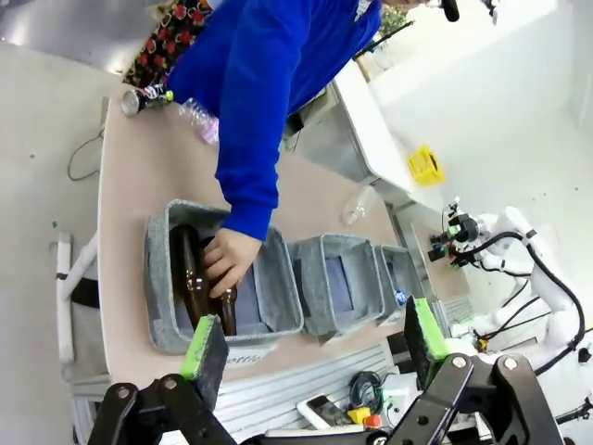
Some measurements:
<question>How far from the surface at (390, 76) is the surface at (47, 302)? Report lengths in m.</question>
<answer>Roughly 2.38 m.</answer>
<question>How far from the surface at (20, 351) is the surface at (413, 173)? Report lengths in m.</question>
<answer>Roughly 2.62 m.</answer>
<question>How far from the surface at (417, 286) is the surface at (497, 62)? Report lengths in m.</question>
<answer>Roughly 1.75 m.</answer>
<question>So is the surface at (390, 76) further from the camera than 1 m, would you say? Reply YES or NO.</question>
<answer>YES.</answer>
